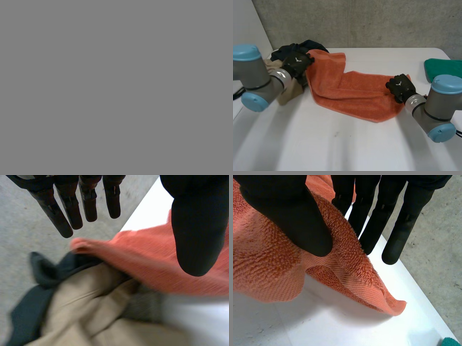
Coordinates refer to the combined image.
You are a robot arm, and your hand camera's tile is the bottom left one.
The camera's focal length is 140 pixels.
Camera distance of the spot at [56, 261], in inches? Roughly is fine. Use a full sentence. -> The spot at [56, 261] appears at a camera distance of 20in.
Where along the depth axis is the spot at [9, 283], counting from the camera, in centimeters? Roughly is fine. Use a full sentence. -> From the lens, the spot at [9, 283] is about 44cm away.
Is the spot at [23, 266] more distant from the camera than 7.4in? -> Yes
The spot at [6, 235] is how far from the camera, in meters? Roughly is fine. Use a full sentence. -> From the viewpoint of this photo, the spot at [6, 235] is 0.43m away.
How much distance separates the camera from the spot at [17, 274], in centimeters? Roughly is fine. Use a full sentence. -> The spot at [17, 274] appears at a camera distance of 45cm.
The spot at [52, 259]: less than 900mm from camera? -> Yes
